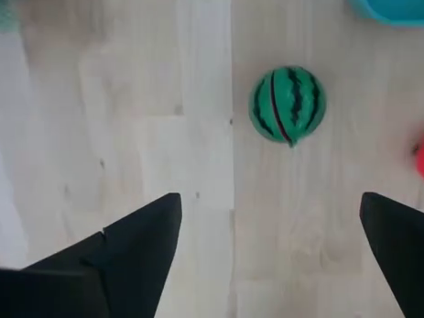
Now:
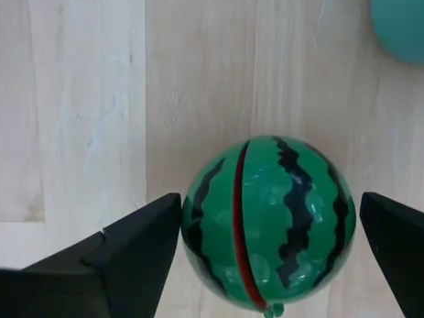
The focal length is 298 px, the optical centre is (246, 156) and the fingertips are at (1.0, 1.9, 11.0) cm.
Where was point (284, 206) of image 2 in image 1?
[291, 94]
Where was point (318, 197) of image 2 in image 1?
[305, 89]
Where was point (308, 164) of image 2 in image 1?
[300, 77]
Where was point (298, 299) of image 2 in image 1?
[305, 136]
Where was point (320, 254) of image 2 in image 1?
[307, 111]
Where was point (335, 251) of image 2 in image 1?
[314, 111]
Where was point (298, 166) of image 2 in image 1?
[296, 78]
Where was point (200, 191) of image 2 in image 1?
[256, 93]
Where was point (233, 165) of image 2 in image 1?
[269, 80]
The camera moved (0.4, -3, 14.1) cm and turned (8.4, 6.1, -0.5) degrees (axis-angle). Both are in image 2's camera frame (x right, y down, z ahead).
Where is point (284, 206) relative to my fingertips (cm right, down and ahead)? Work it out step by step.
In image 1: (291, 94)
Lens distortion: small
Corrected for the turn = (291, 94) rotated by (-8.4, -6.1, 0.5) degrees = (259, 139)
Parallax in y = 139 − 206 = -67 px
Pixels from centre = 139 − 156 = -17 px
Depth = (focal length × move down − pixels from centre × move ahead) ÷ parallax = (298 × (-3) − (-17) × 14.1) ÷ (-67) = (-894 − (-239.7)) ÷ (-67) = -654.3 ÷ (-67) = 9.8 cm
Right of the camera = (x − centre x) × depth ÷ focal length = (284 − 246) × 9.8 ÷ 298 = 1.2 cm
Down from the camera = (y − centre y) × depth ÷ focal length = (206 − 156) × 9.8 ÷ 298 = 1.6 cm
Offset = (right, down, depth) − fingertips = (1.2, 1.6, 9.8) − (1.0, 1.9, 11.0) = (0.2, -0.3, -1.2) cm
Between the fingers? yes
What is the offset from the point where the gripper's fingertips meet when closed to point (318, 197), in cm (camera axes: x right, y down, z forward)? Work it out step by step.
In image 1: (305, 89)
Lens distortion: small
Corrected for the turn = (305, 89) rotated by (-8.4, -6.1, 0.5) degrees = (272, 135)
Parallax in y = 135 − 197 = -62 px
Pixels from centre = 135 − 156 = -21 px
Depth = (focal length × move down − pixels from centre × move ahead) ÷ parallax = (298 × (-3) − (-21) × 14.1) ÷ (-62) = (-894 − (-296.1)) ÷ (-62) = -597.9 ÷ (-62) = 9.6 cm
Right of the camera = (x − centre x) × depth ÷ focal length = (318 − 246) × 9.6 ÷ 298 = 2.3 cm
Down from the camera = (y − centre y) × depth ÷ focal length = (197 − 156) × 9.6 ÷ 298 = 1.3 cm
Offset = (right, down, depth) − fingertips = (2.3, 1.3, 9.6) − (1.0, 1.9, 11.0) = (1.3, -0.6, -1.4) cm
Between the fingers? yes
